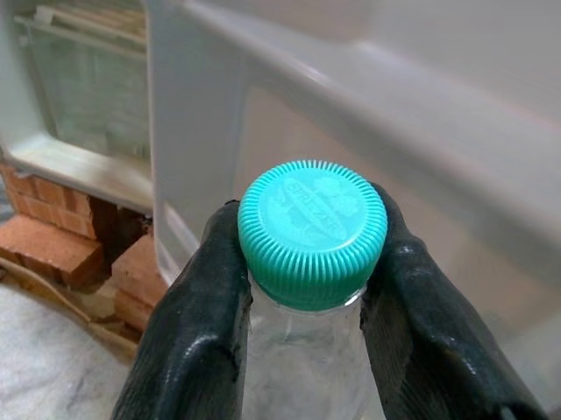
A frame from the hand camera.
Check whether the teal ribbed cap at pixel (x=312, y=219) measures more than 50 mm from side to side. Return a boolean.
false
Camera-to-teal ribbed cap at pixel (x=312, y=219) range? In mm, please. Roughly is fine.
73 mm
